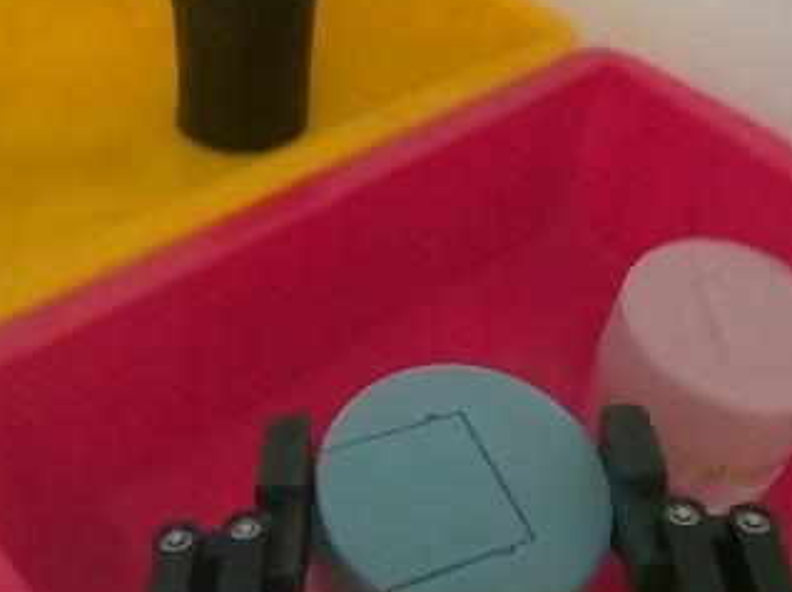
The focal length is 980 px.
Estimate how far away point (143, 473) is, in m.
0.246
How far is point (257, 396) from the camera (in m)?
0.265
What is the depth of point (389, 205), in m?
0.264
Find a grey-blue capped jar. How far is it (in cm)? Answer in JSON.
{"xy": [447, 503], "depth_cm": 15.6}
